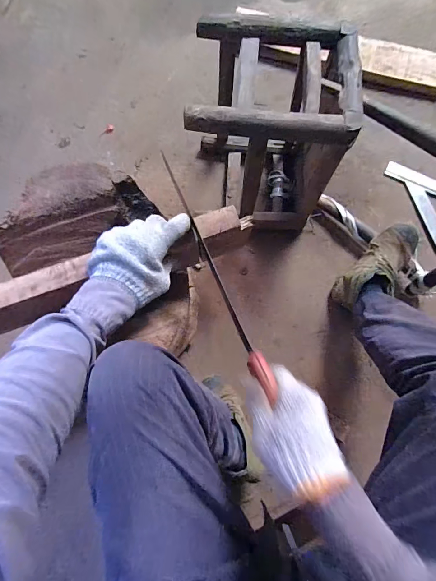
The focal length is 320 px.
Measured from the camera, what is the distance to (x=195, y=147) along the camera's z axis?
95.8 centimetres

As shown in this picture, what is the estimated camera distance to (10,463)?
9.63 inches

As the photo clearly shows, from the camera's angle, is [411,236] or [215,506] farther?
[411,236]

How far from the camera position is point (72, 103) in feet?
3.182

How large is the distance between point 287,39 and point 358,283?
0.521m

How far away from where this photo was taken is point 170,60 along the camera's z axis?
3.348ft

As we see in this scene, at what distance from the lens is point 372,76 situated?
1.039 m

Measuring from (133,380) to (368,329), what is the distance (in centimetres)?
50.7

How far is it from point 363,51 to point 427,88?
23.0cm

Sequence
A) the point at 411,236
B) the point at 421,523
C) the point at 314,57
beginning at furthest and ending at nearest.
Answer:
1. the point at 411,236
2. the point at 314,57
3. the point at 421,523

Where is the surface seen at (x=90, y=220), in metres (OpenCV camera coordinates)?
(-0.202, -0.112, 0.517)

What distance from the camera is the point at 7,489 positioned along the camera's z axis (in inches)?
9.36

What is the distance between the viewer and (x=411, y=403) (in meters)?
0.468

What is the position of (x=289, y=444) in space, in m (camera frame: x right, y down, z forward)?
(0.067, 0.145, 0.307)

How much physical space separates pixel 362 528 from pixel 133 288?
1.132 feet

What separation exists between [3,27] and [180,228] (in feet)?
3.668

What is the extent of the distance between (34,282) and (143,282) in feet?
0.546

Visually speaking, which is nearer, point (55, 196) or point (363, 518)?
point (363, 518)

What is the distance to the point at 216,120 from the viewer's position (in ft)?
1.841

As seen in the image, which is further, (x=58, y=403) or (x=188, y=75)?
(x=188, y=75)

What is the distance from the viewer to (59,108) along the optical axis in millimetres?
967

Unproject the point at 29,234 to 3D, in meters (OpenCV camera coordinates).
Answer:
(-0.294, -0.087, 0.505)

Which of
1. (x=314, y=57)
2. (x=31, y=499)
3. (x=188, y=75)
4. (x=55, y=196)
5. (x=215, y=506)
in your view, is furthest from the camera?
(x=188, y=75)
